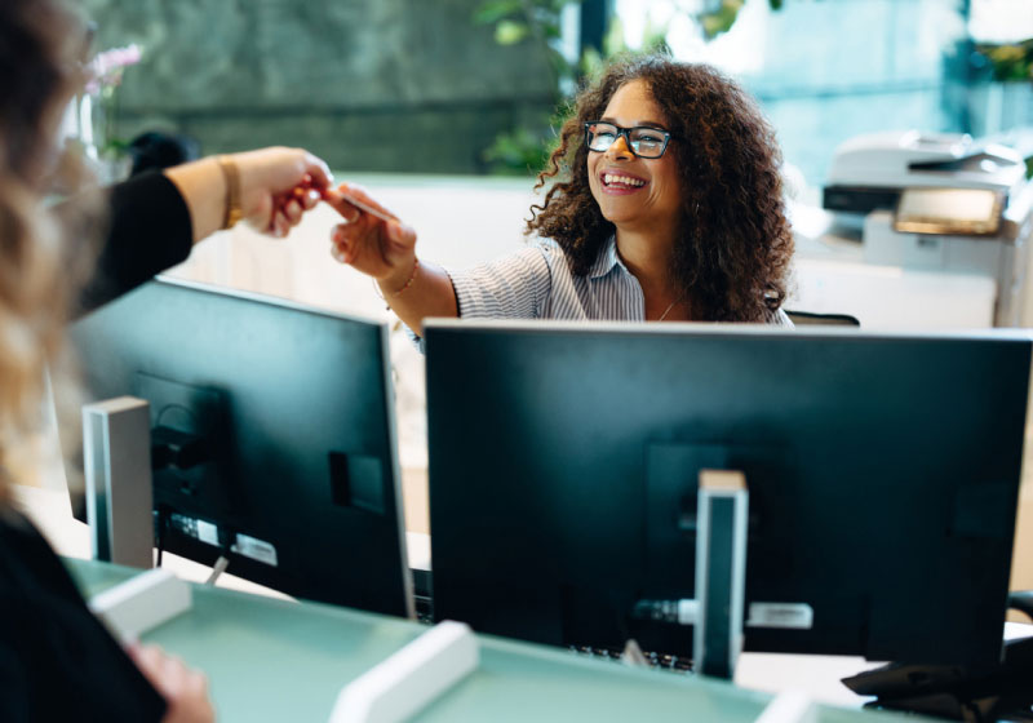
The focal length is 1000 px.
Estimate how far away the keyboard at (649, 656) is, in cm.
138.0
